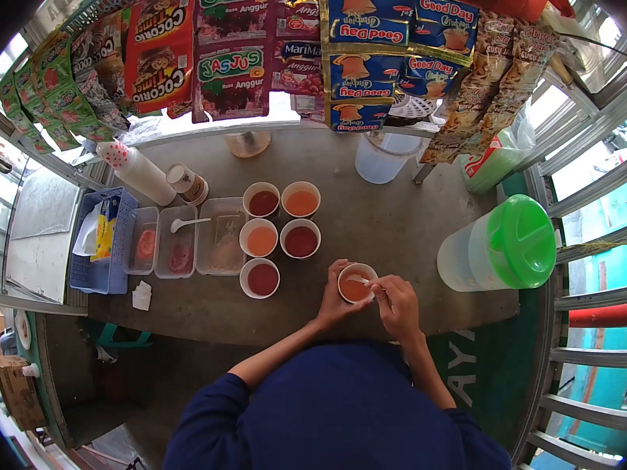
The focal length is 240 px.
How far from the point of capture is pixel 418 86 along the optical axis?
22.4cm

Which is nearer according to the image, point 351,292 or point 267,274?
point 351,292

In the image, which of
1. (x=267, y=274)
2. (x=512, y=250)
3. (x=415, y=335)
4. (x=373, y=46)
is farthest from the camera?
(x=267, y=274)

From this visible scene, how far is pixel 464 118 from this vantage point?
27.0 centimetres

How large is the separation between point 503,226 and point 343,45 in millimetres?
324

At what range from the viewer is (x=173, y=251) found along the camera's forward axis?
51.9 cm

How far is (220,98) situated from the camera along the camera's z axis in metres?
0.185

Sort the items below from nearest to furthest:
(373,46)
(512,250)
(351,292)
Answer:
(373,46) → (512,250) → (351,292)

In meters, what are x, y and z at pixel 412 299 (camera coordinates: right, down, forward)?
(0.154, 0.100, 0.345)

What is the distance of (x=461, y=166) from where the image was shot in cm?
57.9

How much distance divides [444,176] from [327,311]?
0.477 metres

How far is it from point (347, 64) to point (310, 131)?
40.6cm

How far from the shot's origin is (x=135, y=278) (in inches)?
19.81

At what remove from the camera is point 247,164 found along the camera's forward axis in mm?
597

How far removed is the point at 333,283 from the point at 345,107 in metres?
0.297

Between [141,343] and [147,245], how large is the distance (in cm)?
104.0

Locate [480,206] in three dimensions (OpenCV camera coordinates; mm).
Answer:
(466, -84, 553)

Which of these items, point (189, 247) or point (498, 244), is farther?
point (189, 247)

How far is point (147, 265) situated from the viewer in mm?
513

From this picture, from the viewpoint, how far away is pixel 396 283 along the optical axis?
14.13 inches

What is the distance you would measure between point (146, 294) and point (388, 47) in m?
0.672

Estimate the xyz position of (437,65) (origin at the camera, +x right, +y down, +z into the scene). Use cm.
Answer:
(13.8, -19.5, 19.5)
